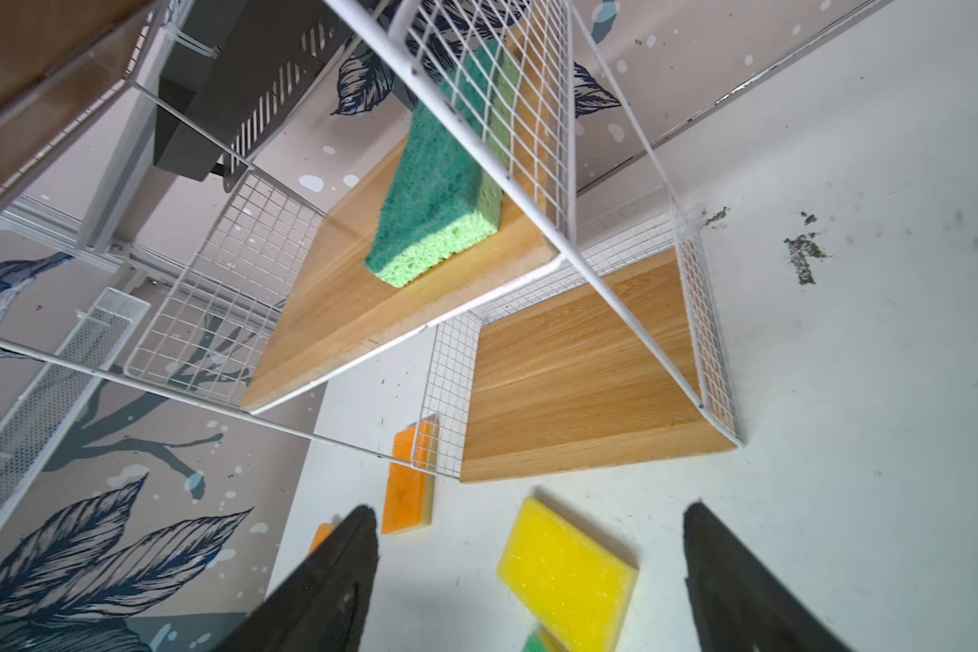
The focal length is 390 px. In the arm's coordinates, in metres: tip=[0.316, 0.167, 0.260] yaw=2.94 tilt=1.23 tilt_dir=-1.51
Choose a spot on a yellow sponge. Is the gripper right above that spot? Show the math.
Yellow sponge: at (567, 578)
Where the gripper would land: (759, 588)
Offset right in the picture ≈ -0.136 m
Offset up in the picture ≈ 0.012 m
Picture right, in the arm's axes = (cos(yaw), sin(yaw)) = (cos(2.94), sin(2.94)) = (-0.980, 0.200)
Picture up, in the arm's axes = (-sin(yaw), cos(yaw)) = (-0.200, -0.980)
Move = offset right × picture right + offset up × picture up = -0.136 × (-0.980, 0.200) + 0.012 × (-0.200, -0.980) = (0.131, -0.039) m
New position = tip + move = (0.316, 0.167) + (0.131, -0.039) = (0.447, 0.128) m
Length of the move = √(0.131² + (-0.039)²) = 0.137 m
Lined up (within 0.02 m)? 0.137 ≥ 0.02, so no
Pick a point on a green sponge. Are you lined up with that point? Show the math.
Green sponge: at (440, 209)
Where the gripper would land: (759, 588)
Offset right in the picture ≈ -0.019 m
Offset up in the picture ≈ 0.099 m
Picture right, in the arm's axes = (cos(yaw), sin(yaw)) = (cos(2.94), sin(2.94)) = (-0.980, 0.200)
Picture up, in the arm's axes = (-sin(yaw), cos(yaw)) = (-0.200, -0.980)
Move = offset right × picture right + offset up × picture up = -0.019 × (-0.980, 0.200) + 0.099 × (-0.200, -0.980) = (-0.001, -0.101) m
New position = tip + move = (0.316, 0.167) + (-0.001, -0.101) = (0.315, 0.066) m
Length of the move = √((-0.001)² + (-0.101)²) = 0.101 m
Lined up (within 0.02 m)? 0.101 ≥ 0.02, so no
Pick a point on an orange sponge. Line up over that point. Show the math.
Orange sponge: at (410, 487)
Where the gripper would land: (759, 588)
Offset right in the picture ≈ -0.355 m
Offset up in the picture ≈ 0.112 m
Picture right, in the arm's axes = (cos(yaw), sin(yaw)) = (cos(2.94), sin(2.94)) = (-0.980, 0.200)
Picture up, in the arm's axes = (-sin(yaw), cos(yaw)) = (-0.200, -0.980)
Move = offset right × picture right + offset up × picture up = -0.355 × (-0.980, 0.200) + 0.112 × (-0.200, -0.980) = (0.326, -0.181) m
New position = tip + move = (0.316, 0.167) + (0.326, -0.181) = (0.642, -0.014) m
Length of the move = √(0.326² + (-0.181)²) = 0.373 m
Lined up before the move (within 0.02 m)? 0.373 ≥ 0.02, so no
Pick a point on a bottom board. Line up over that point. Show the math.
Bottom board: at (575, 401)
Where the gripper would land: (759, 588)
Offset right in the picture ≈ -0.114 m
Offset up in the picture ≈ 0.149 m
Picture right, in the arm's axes = (cos(yaw), sin(yaw)) = (cos(2.94), sin(2.94)) = (-0.980, 0.200)
Picture up, in the arm's axes = (-sin(yaw), cos(yaw)) = (-0.200, -0.980)
Move = offset right × picture right + offset up × picture up = -0.114 × (-0.980, 0.200) + 0.149 × (-0.200, -0.980) = (0.082, -0.169) m
New position = tip + move = (0.316, 0.167) + (0.082, -0.169) = (0.398, -0.002) m
Length of the move = √(0.082² + (-0.169)²) = 0.188 m
Lined up before the move (within 0.02 m)? 0.188 ≥ 0.02, so no
